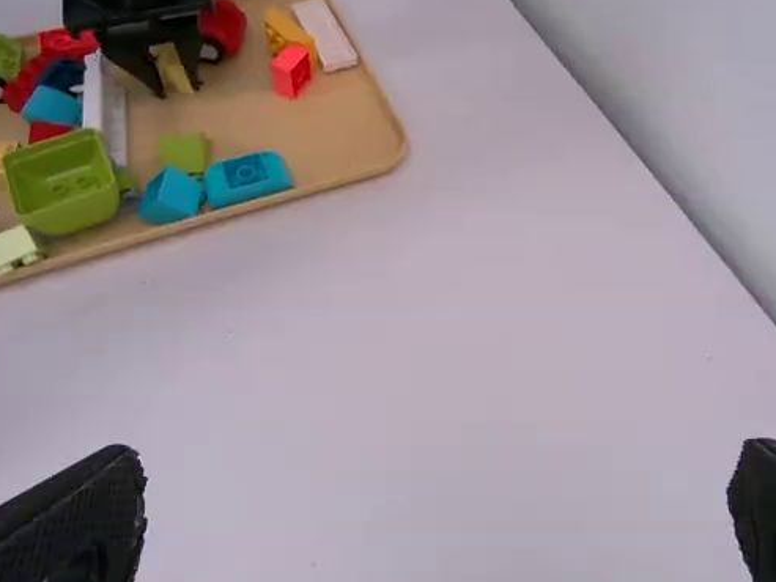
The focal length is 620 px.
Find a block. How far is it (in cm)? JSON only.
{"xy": [249, 176], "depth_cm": 45.4}
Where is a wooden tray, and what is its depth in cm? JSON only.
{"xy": [339, 134], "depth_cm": 51.4}
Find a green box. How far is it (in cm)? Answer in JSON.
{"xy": [63, 184], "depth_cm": 44.5}
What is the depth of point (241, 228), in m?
0.458
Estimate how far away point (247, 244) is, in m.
0.450
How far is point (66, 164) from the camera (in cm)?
44.8
